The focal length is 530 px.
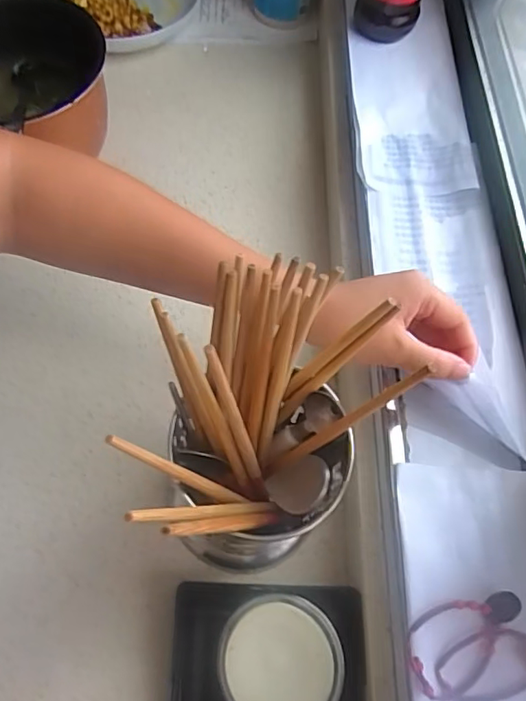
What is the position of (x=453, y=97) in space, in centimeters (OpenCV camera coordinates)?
(18.5, -24.8, 53.3)

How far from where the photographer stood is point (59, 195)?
315 mm

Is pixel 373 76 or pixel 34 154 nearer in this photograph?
pixel 34 154

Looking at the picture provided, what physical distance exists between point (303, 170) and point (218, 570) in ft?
1.374

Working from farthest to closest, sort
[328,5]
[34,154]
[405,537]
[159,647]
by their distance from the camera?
1. [328,5]
2. [159,647]
3. [405,537]
4. [34,154]

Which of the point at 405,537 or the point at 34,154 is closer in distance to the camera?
the point at 34,154

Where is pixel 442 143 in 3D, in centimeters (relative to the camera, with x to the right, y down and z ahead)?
(16.6, -19.4, 50.8)

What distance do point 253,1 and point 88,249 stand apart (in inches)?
19.55

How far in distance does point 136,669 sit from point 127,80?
0.606m

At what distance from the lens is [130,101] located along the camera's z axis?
0.610 m

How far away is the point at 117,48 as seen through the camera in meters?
0.596

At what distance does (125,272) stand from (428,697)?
31.6cm

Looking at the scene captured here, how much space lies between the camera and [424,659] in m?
0.323

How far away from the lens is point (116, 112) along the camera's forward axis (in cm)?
60.2

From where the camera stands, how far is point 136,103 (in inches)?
23.96

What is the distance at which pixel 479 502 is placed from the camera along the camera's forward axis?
374 millimetres

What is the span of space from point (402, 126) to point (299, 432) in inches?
13.61

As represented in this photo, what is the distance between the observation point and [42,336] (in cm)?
48.0

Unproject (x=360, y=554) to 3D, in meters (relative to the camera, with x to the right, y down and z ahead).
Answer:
(0.069, 0.146, 0.389)

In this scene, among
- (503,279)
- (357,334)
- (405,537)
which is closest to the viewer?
(357,334)

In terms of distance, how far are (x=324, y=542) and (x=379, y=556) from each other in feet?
0.194

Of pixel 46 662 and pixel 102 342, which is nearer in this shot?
pixel 46 662

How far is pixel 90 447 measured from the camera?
0.438 meters
